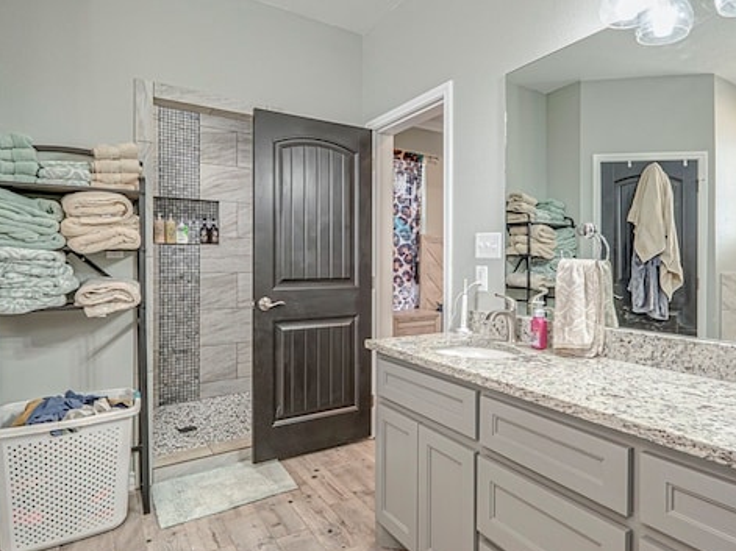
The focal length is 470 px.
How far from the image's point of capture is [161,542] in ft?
6.97

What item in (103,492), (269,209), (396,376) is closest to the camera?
(396,376)

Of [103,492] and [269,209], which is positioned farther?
[269,209]

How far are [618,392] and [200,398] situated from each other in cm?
379

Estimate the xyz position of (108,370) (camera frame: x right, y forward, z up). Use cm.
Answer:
(-133, 257, -50)

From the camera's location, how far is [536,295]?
6.39ft

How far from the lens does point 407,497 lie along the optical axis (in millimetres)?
1776

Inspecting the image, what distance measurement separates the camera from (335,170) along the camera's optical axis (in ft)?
10.1

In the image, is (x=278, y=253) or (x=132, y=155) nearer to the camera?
(x=132, y=155)

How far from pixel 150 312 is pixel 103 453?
71 cm

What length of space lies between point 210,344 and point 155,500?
192cm

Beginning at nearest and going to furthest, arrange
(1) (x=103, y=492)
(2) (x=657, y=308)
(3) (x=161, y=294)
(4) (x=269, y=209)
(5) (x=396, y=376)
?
(2) (x=657, y=308)
(5) (x=396, y=376)
(1) (x=103, y=492)
(4) (x=269, y=209)
(3) (x=161, y=294)

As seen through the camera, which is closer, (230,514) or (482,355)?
(482,355)

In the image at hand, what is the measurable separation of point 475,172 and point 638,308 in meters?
1.05

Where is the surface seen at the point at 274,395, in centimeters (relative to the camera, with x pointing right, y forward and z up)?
(-55, 289, -73)

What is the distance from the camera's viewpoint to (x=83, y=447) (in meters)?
2.13

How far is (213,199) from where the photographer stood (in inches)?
171

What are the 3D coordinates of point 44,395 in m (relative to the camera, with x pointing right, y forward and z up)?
(-1.56, 2.44, -0.59)

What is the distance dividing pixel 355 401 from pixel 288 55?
7.56 feet

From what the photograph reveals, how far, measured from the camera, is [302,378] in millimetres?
2974

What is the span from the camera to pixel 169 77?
2.72 m

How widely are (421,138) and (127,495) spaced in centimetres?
377

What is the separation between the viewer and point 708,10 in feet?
4.53
